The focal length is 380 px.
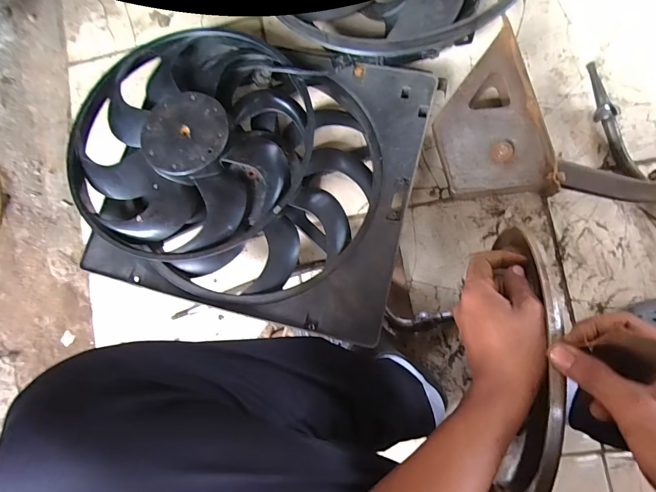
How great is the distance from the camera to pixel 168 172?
0.53 metres

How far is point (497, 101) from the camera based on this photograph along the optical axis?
23.47 inches

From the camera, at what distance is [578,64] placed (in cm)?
57.9

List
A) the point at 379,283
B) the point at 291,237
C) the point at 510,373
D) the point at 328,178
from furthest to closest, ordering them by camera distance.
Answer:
the point at 328,178
the point at 291,237
the point at 379,283
the point at 510,373

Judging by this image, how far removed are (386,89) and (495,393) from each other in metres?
0.45

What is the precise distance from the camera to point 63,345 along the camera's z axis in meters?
0.65

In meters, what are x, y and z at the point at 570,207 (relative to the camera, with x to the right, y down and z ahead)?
(0.370, -0.058, 0.578)

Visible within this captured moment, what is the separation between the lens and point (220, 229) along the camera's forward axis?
0.53 metres

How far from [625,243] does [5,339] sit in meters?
1.03

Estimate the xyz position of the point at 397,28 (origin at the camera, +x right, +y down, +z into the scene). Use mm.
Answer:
(94, -299, 519)

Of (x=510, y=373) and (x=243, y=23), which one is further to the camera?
(x=243, y=23)

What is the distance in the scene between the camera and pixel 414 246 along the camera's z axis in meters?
0.61

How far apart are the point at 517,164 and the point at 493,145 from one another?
0.136 feet

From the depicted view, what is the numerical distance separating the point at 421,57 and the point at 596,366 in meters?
0.48

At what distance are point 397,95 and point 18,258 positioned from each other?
70.2cm

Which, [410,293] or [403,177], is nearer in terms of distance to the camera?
[403,177]

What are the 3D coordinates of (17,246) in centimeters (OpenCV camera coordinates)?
(-54.0, 0.0, 65.8)

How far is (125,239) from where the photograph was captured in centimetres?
53.5

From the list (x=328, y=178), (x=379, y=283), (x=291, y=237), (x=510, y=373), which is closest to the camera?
(x=510, y=373)

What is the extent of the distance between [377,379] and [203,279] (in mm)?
341

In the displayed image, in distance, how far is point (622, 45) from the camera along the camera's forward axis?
22.54 inches

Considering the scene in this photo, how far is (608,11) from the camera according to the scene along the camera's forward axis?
1.905 feet

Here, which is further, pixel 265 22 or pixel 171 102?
pixel 265 22
